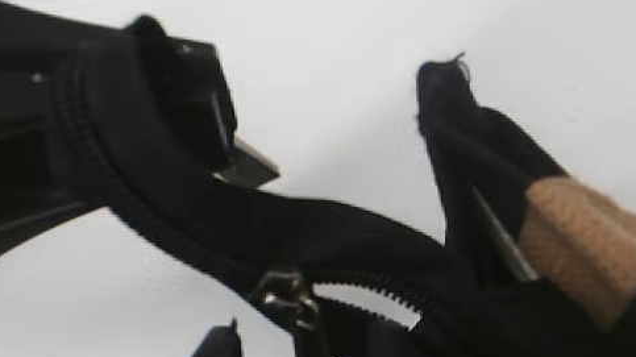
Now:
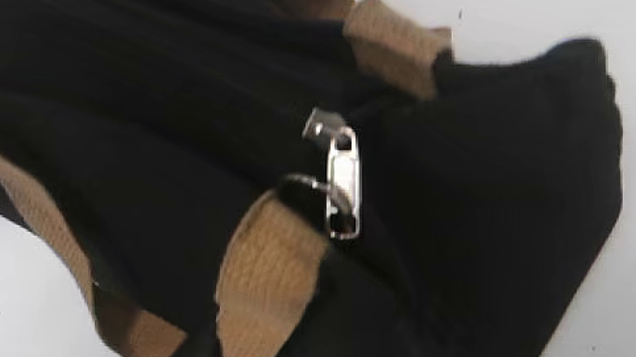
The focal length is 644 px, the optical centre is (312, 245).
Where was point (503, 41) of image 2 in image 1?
out of view
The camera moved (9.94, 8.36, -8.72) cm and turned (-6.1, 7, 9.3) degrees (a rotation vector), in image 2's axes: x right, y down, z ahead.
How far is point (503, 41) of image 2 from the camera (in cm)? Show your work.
Same point in image 1: out of view, so can't triangulate
Depth: about 35.8 cm
